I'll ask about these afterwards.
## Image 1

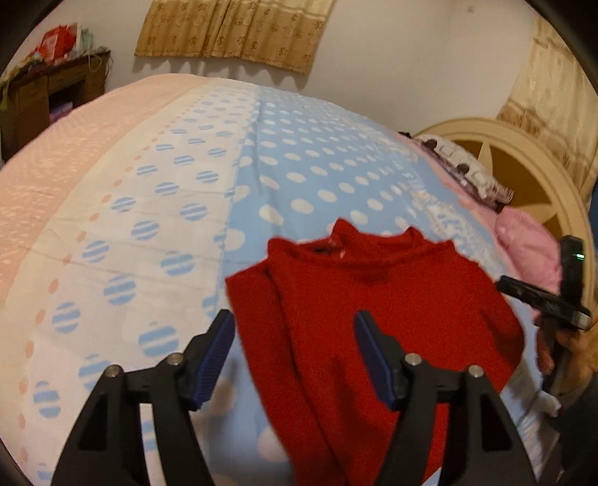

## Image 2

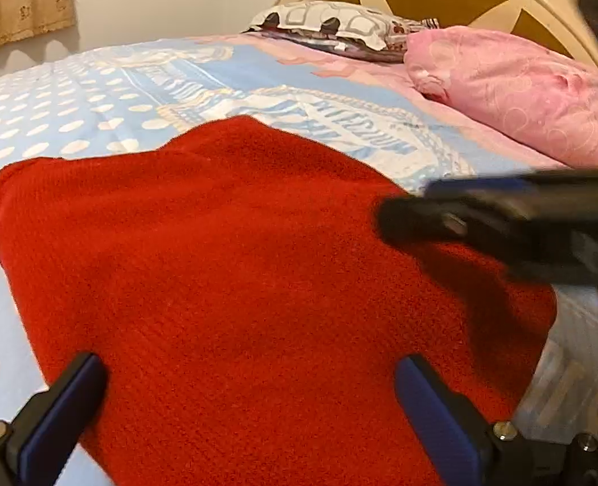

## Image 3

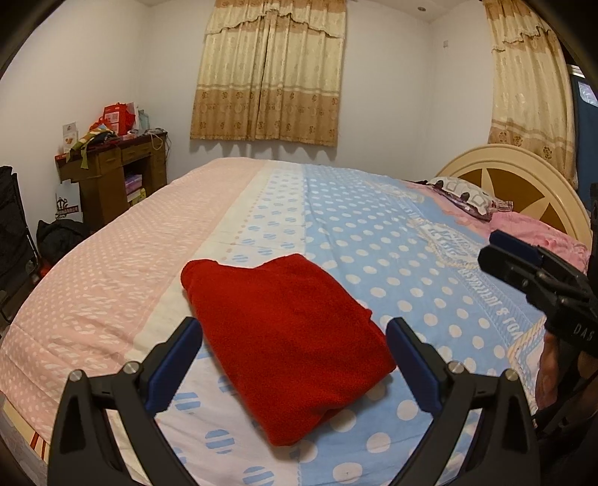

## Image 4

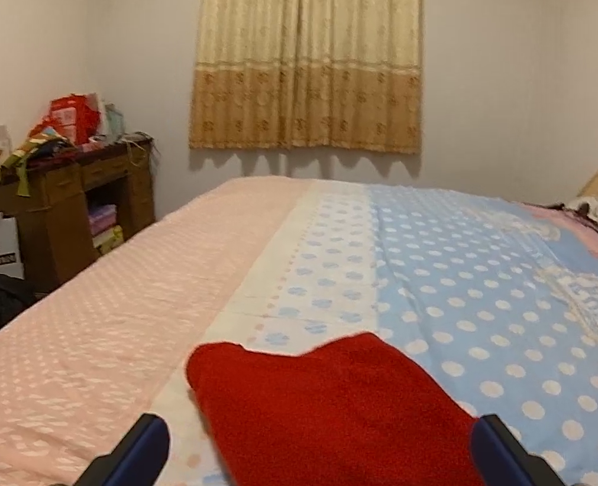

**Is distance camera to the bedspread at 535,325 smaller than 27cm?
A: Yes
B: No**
B

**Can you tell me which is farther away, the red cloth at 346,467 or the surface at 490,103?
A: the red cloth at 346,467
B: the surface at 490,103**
B

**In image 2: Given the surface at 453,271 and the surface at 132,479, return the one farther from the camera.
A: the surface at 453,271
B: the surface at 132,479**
A

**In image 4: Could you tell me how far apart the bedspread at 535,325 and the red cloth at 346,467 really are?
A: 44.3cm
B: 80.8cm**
A

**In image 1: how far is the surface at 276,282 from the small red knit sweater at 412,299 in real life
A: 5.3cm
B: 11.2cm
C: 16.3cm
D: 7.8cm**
C

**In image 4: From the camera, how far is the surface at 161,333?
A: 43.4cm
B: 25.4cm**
A

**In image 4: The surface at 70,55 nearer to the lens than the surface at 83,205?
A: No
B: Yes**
A

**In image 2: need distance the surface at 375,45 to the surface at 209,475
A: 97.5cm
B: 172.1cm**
A

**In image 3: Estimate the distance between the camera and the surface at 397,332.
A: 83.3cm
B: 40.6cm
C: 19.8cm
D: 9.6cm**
D

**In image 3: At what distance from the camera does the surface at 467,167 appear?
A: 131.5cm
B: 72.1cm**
A

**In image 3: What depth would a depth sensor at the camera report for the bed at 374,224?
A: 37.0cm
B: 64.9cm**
B

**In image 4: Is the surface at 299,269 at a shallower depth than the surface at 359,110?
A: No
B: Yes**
B

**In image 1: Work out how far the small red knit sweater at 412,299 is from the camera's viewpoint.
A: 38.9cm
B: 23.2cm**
B

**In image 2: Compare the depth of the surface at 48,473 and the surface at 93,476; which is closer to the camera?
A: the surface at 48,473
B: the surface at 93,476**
A

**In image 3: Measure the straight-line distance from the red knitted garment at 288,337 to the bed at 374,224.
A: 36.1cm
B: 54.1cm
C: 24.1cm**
B

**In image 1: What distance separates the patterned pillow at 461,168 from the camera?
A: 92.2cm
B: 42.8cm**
A

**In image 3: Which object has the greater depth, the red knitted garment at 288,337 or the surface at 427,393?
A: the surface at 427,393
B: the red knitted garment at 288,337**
B

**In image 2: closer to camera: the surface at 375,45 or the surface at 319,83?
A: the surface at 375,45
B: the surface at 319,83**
B

